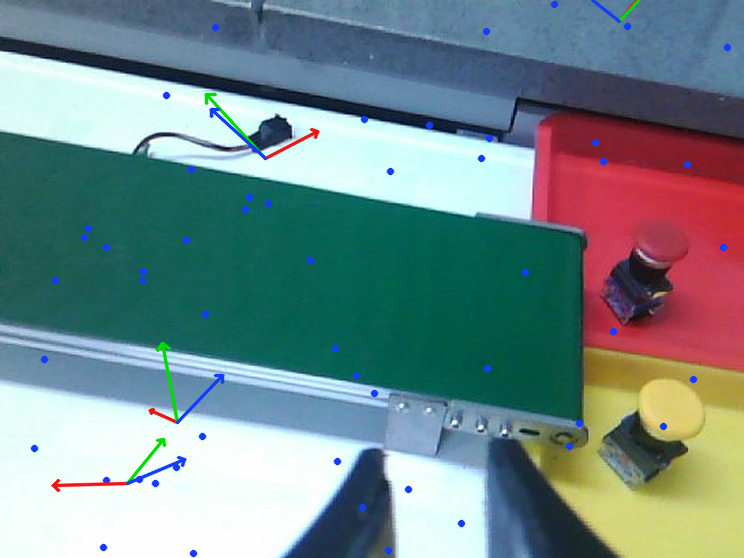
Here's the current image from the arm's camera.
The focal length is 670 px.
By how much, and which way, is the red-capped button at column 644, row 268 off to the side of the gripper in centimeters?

14.1cm right

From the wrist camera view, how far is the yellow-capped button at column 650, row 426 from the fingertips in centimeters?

28.6cm

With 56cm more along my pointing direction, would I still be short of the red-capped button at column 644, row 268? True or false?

false

